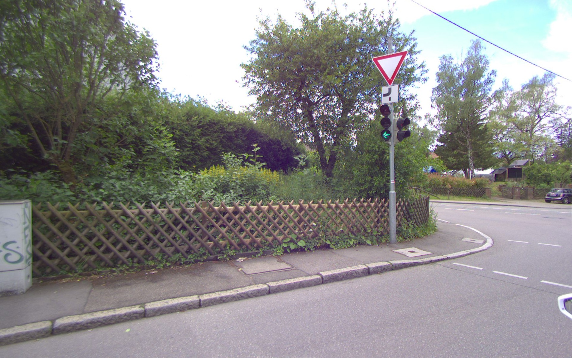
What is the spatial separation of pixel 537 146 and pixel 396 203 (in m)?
41.7

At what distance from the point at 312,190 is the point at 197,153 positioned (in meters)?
3.77

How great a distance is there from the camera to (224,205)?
5935mm

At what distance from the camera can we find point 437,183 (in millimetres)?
29765

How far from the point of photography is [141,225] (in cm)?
469

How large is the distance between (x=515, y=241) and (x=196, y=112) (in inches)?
390

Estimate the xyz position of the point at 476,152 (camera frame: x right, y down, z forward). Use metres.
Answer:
(24.66, -3.61, 38.41)

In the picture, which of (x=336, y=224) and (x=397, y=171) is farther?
(x=397, y=171)

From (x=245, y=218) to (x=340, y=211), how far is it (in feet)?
8.14

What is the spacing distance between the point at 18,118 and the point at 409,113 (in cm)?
972

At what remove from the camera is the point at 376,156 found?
26.7ft

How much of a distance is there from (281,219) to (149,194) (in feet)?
8.54

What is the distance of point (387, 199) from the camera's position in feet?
23.7

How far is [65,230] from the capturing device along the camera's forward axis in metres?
4.19

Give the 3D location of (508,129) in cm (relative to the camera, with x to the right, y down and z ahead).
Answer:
(3252, -727, 4334)

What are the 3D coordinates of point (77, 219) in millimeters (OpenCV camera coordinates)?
(-3083, 531, 4285)

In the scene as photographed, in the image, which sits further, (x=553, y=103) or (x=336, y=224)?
(x=553, y=103)

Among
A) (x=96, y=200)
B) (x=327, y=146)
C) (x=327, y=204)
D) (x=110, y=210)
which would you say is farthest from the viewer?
(x=327, y=146)

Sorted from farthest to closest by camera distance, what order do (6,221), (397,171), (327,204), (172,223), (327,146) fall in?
1. (327,146)
2. (397,171)
3. (327,204)
4. (172,223)
5. (6,221)

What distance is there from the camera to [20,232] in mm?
3713

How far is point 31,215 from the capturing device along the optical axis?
423 centimetres

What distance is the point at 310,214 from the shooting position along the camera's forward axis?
6985 millimetres

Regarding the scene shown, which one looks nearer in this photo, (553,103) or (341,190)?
(341,190)
